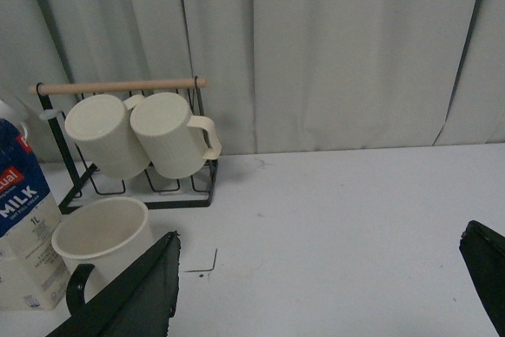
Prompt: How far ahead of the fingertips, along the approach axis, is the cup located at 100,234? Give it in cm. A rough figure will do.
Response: It's 23 cm.

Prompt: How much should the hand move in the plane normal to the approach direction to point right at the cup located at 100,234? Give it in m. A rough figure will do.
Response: The gripper should go 0.22 m to the left and 0.22 m down.

